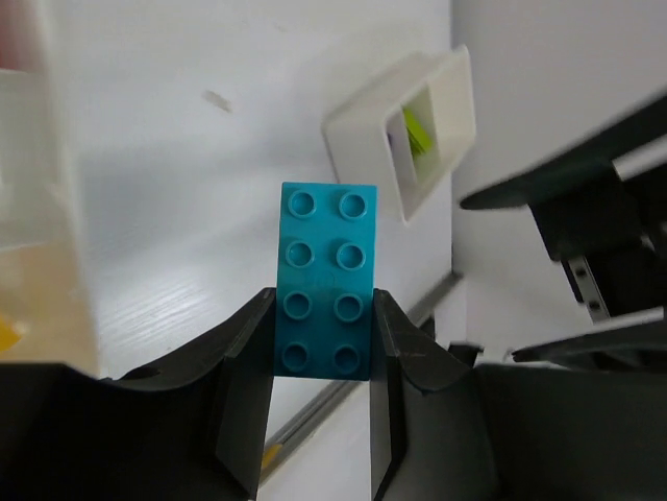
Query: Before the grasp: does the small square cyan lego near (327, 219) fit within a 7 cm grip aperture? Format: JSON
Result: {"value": true}
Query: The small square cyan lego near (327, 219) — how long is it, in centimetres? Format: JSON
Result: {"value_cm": 6.1}
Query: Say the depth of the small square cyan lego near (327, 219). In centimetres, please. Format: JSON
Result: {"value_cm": 13.1}
